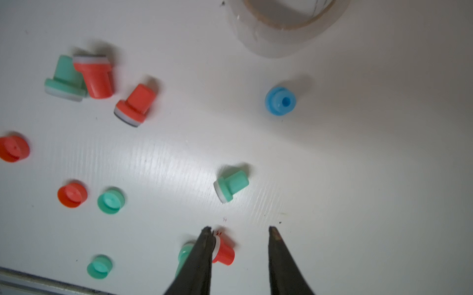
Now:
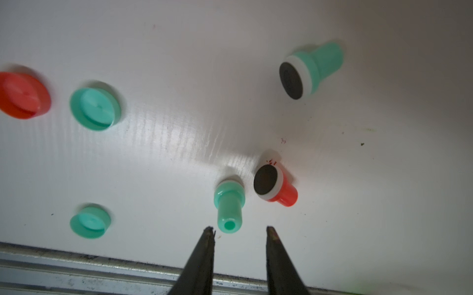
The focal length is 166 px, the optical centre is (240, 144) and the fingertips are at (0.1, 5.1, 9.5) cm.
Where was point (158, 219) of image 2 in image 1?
[143, 267]
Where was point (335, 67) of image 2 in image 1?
[243, 186]
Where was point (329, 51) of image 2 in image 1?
[237, 177]
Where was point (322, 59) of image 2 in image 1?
[232, 183]
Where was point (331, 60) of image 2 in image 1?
[238, 184]
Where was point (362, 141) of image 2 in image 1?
[280, 220]
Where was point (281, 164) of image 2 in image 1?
[225, 235]
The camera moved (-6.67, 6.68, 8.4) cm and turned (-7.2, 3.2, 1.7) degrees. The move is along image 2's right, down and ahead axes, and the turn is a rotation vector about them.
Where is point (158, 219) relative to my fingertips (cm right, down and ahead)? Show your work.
Same point in image 1: (143, 267)
Lens distortion: small, but non-square pixels can throw off triangulation
Depth by eye ≈ 15.2 cm
Right of the camera ≈ -7.6 cm
Down from the camera ≈ 6.5 cm
Offset = (right, down, depth) - fingertips = (-7.6, 6.5, 15.2) - (0.1, 5.1, 9.5) = (-7.7, 1.4, 5.7) cm
Would closing now pinch that exact spot? no
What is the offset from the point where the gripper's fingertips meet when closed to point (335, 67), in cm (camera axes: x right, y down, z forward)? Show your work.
Same point in image 1: (243, 186)
Lens distortion: small
Corrected for the turn = (243, 186) rotated by (7.2, -3.2, -1.7) degrees = (235, 164)
Parallax in x = 235 - 335 = -100 px
Pixels from centre = 235 - 240 = -5 px
Depth = (focal length * move right - pixels from centre * move ahead) / parallax = (166 * (-6.67) - (-5) * 8.4) / (-100) = (-1107.22 - (-42)) / (-100) = -1065.22 / (-100) = 10.7 cm
Right of the camera ≈ 6.1 cm
Down from the camera ≈ -4.6 cm
Offset = (right, down, depth) - fingertips = (6.1, -4.6, 10.7) - (0.1, 5.1, 9.5) = (6.0, -9.7, 1.2) cm
Would closing now pinch that exact spot? no
